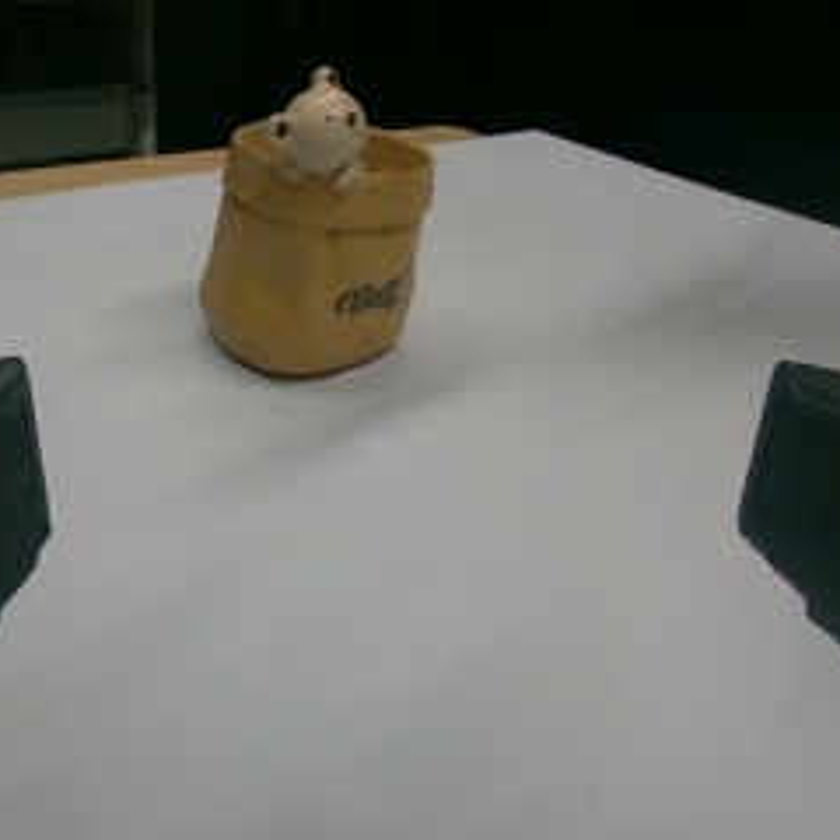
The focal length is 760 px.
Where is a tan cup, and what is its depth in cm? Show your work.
Location: (309, 271)
Edges: (219, 231), (415, 270)
Size in the image = sqrt((415 - 219)^2 + (270 - 231)^2) = 200 px
Actual size: about 7.5 cm
Distance from the camera = focal length * actual size / size in the image = 760 * 7.5 / 200 = 28.5 cm
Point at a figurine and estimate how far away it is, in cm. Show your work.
Location: (316, 131)
Edges: (286, 177), (360, 103)
Size in the image = sqrt((360 - 286)^2 + (177 - 103)^2) = 105 px
Actual size: about 3.3 cm
Distance from the camera = focal length * actual size / size in the image = 760 * 3.3 / 105 = 23.9 cm
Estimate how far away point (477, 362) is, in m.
0.32
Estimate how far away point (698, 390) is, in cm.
32.4
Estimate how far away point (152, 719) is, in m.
0.17
